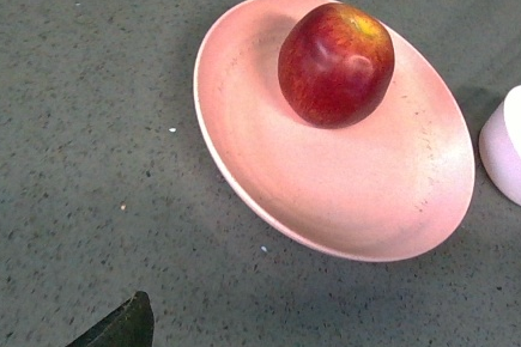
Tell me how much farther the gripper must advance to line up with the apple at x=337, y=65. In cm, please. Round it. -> 23 centimetres.
